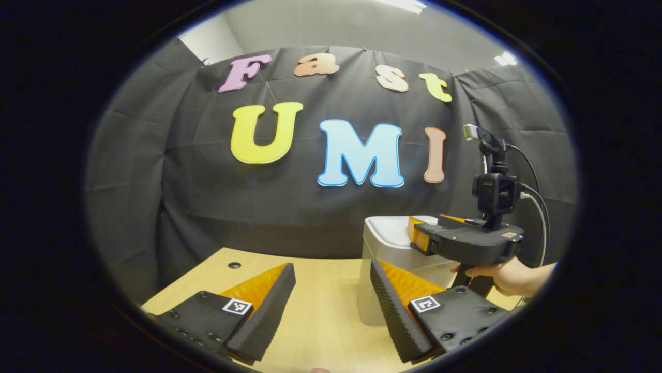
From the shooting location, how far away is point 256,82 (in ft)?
2.121

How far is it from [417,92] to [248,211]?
45.37 inches

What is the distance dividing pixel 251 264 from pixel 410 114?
3.681 feet

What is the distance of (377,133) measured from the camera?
0.690 metres

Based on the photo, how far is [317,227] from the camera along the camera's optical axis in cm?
72.5

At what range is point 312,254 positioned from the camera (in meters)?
0.741

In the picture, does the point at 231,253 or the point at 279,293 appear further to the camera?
the point at 231,253

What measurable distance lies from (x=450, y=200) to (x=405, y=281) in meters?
0.912

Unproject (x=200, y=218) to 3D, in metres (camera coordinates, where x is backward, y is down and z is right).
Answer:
(-0.689, 0.173, -0.708)

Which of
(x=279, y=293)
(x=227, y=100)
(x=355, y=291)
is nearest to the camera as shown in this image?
(x=279, y=293)

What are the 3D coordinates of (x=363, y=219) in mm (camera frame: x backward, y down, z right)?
(-732, 147, 155)

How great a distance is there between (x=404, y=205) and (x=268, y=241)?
682 mm

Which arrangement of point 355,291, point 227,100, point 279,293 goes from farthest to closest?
1. point 227,100
2. point 355,291
3. point 279,293

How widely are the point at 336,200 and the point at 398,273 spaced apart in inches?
23.80

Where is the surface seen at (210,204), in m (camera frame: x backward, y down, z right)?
(-0.685, 0.081, -0.609)

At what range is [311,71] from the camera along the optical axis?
2.176 feet

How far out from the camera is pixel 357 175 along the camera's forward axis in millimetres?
707

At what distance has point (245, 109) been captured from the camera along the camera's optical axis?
25.60 inches

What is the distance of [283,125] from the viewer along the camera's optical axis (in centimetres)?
67.3

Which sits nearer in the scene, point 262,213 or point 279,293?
point 279,293

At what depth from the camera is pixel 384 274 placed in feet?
0.379

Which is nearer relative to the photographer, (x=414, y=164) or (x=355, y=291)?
(x=355, y=291)

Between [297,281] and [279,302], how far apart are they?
52.9 cm
